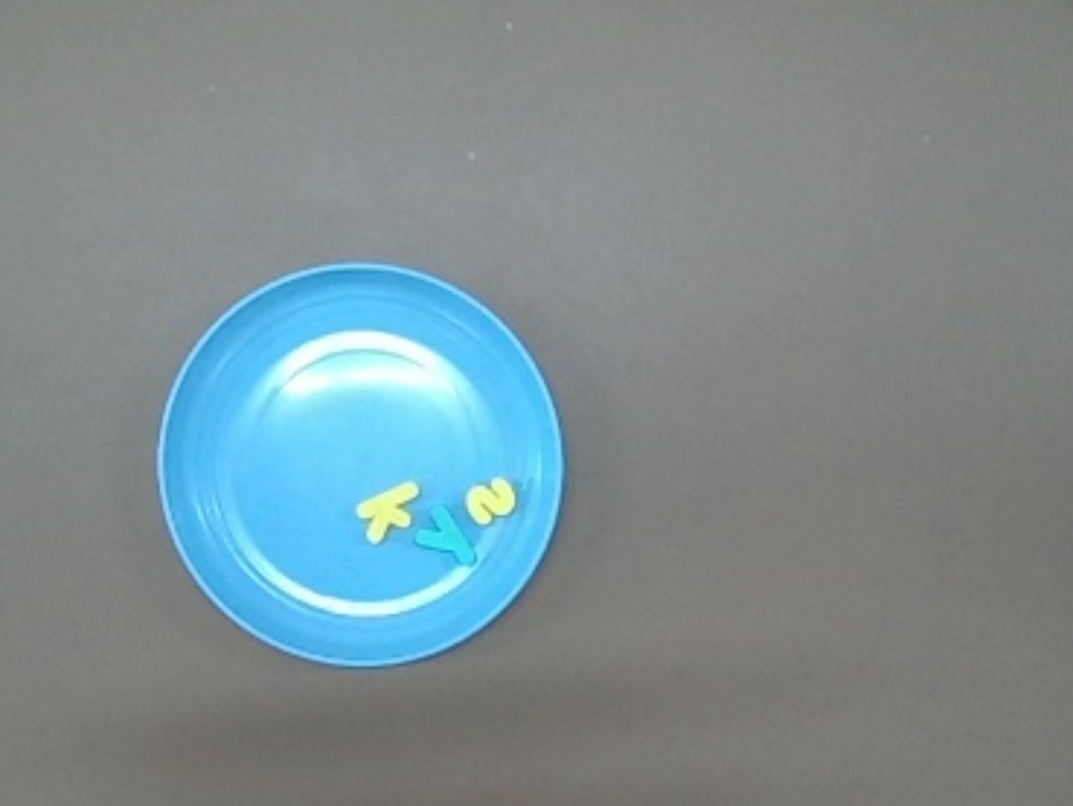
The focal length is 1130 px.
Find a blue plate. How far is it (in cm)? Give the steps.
Location: (364, 429)
Endpoints: (161, 465), (562, 465)
Apparent span = 562 - 161 = 401 px
Actual span ≈ 19.7 cm
Depth = focal length * actual span / apparent span = 1130 * 19.7 / 401 = 55.5 cm
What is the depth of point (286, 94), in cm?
55.7
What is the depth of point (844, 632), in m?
0.597
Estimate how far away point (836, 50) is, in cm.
56.6
